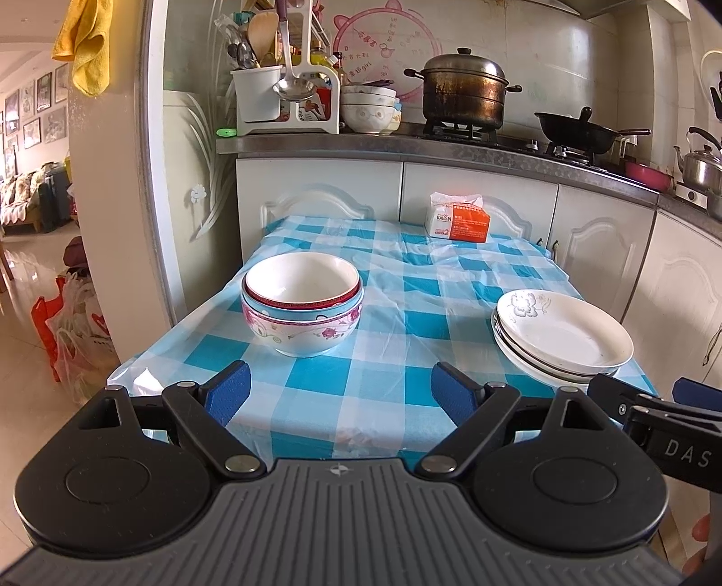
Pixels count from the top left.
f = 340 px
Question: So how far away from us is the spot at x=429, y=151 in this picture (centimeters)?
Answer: Roughly 66.1 cm from the viewpoint.

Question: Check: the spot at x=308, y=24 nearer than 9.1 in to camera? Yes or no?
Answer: no

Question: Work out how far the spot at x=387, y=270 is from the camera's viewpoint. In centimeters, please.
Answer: Around 52.4 cm.

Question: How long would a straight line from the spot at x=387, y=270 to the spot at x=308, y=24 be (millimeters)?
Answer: The distance is about 561 mm.

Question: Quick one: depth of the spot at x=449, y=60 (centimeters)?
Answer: 72.5 cm.

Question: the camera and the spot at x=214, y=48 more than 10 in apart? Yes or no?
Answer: yes

